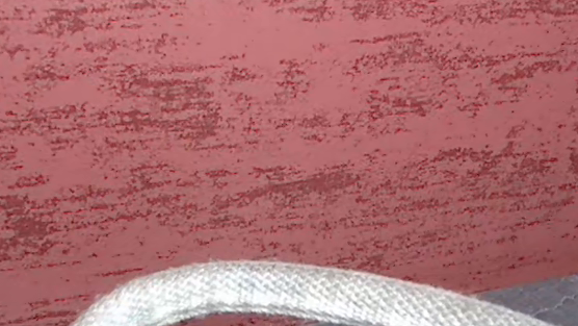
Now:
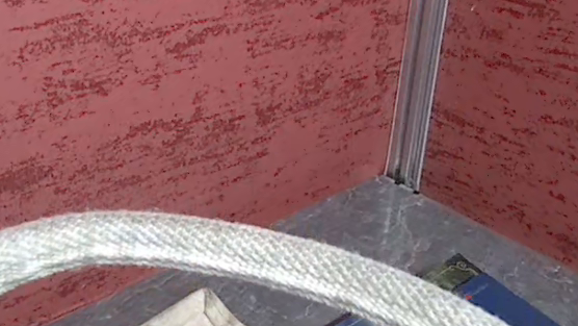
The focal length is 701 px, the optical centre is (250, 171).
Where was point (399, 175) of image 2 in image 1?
out of view
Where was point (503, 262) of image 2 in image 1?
out of view
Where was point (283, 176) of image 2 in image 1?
out of view
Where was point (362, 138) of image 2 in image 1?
out of view
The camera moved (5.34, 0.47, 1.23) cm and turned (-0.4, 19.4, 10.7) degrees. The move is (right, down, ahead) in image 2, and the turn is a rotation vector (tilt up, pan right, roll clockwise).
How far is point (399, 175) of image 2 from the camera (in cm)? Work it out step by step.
Same point in image 1: out of view, so can't triangulate
Depth ~ 91.8 cm
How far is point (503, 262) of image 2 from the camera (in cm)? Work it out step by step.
Same point in image 1: out of view, so can't triangulate
Depth ~ 72.7 cm
